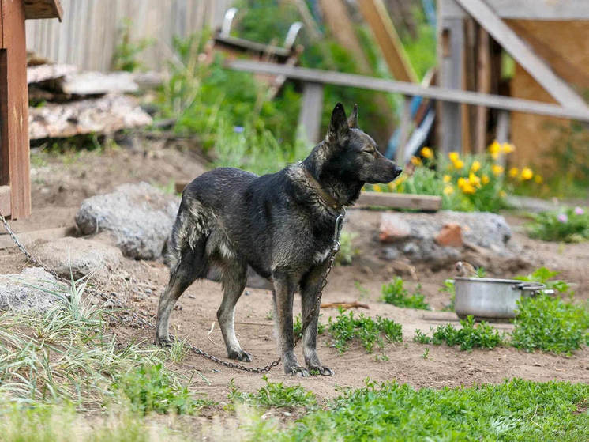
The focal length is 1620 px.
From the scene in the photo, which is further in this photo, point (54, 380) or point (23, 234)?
point (23, 234)

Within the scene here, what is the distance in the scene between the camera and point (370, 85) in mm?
26125

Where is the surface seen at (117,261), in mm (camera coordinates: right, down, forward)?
(-1449, 329, 13211)

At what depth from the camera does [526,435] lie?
8172mm

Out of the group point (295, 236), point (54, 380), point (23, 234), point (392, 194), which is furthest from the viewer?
point (392, 194)

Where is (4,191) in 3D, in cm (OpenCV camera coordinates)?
(-214, -22, 1194)

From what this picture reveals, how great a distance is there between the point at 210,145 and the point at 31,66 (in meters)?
4.73

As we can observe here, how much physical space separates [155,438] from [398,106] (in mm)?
23669

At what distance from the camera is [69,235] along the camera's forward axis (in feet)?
47.4

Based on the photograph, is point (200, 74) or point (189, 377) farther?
point (200, 74)

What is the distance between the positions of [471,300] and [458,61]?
472 inches

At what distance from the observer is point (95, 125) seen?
19750 mm

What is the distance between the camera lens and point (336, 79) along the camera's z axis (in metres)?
26.5

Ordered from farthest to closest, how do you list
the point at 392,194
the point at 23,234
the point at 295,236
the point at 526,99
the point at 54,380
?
the point at 526,99 > the point at 392,194 > the point at 23,234 > the point at 295,236 > the point at 54,380

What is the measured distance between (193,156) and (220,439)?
592 inches

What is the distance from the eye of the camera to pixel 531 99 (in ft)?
87.6

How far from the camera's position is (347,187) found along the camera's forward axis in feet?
34.6

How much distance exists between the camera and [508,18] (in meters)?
23.8

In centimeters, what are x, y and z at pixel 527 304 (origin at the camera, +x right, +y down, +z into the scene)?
(185, 67, 1289)

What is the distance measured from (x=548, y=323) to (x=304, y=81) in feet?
51.4

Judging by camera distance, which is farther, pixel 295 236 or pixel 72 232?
pixel 72 232

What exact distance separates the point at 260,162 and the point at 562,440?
509 inches

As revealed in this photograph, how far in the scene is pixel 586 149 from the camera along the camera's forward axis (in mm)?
26047
